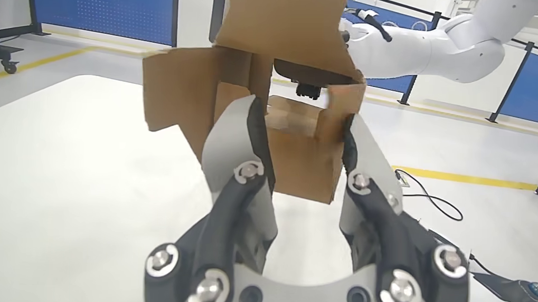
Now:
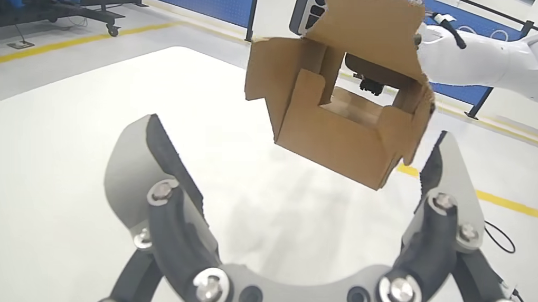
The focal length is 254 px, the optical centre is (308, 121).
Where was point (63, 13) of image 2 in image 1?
out of view
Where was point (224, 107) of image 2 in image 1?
[144, 137]
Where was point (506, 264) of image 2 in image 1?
[456, 231]
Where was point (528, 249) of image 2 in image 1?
[473, 213]
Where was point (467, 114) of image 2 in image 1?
[399, 101]
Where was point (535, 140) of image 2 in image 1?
[459, 116]
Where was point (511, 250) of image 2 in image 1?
[459, 217]
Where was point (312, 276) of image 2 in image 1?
out of view
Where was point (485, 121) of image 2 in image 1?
[415, 106]
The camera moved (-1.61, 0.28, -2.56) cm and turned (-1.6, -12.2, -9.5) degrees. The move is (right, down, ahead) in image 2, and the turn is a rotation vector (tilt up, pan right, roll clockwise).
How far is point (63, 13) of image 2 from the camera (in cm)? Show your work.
Match in image 1: out of view, so can't triangulate
Depth by eye ≈ 186.0 cm
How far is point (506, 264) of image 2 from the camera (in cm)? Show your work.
Match in image 1: (456, 231)
Lens distortion: too large to triangulate
Depth by eye ≈ 116.1 cm
